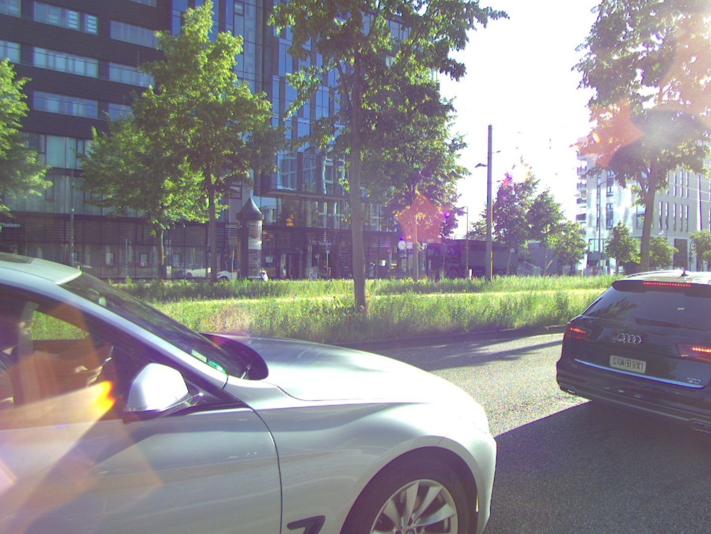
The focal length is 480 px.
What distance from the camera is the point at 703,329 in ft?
12.2

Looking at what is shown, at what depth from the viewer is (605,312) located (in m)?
4.41

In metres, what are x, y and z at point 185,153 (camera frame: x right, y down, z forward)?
(-6.34, -4.05, 17.83)

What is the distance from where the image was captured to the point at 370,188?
73.2 feet

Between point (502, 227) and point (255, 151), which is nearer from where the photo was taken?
point (255, 151)

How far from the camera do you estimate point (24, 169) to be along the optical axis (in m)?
27.4

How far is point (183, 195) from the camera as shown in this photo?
2698 cm

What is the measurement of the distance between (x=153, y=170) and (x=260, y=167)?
15.4 feet

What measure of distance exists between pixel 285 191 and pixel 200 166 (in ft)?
91.3

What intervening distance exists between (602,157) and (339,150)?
30.5 ft

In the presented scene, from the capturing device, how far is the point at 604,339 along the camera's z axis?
4.38 m

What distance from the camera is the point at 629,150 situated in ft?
42.9

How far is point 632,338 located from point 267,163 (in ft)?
59.3

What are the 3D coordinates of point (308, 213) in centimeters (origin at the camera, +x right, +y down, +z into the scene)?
(-483, -518, 4903)

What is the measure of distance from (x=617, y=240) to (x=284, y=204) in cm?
3734

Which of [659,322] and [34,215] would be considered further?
[34,215]

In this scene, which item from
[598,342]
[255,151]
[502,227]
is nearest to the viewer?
[598,342]

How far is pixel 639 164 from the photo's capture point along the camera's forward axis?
14.9 metres

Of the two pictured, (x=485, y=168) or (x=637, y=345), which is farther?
(x=485, y=168)

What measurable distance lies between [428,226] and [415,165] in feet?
56.6

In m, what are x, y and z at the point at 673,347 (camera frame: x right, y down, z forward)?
(2.48, 0.60, 3.81)

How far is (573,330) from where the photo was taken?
4.77 meters

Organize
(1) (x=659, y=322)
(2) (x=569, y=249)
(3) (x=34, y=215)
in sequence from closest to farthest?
(1) (x=659, y=322), (3) (x=34, y=215), (2) (x=569, y=249)
